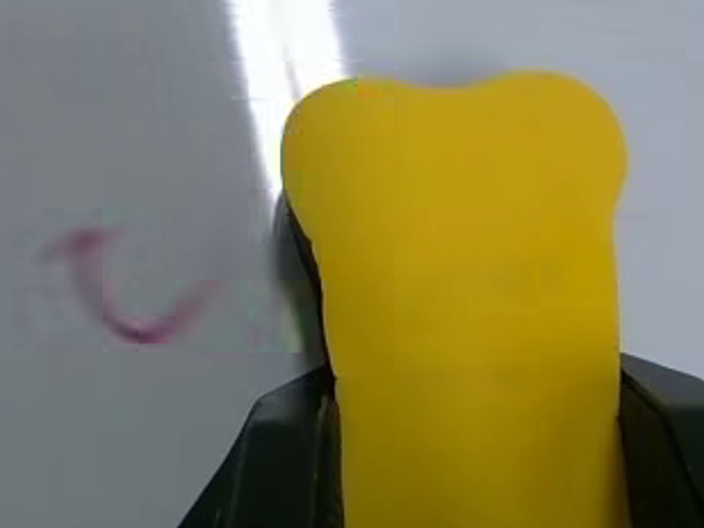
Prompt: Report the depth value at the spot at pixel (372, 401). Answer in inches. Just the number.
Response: 3.4

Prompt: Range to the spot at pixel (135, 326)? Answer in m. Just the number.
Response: 0.104

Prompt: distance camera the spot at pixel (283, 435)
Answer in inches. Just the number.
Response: 3.1

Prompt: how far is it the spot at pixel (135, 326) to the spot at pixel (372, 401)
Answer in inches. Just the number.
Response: 1.3

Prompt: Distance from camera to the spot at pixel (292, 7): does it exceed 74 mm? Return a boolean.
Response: true

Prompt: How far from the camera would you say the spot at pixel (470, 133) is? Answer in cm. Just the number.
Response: 9.4

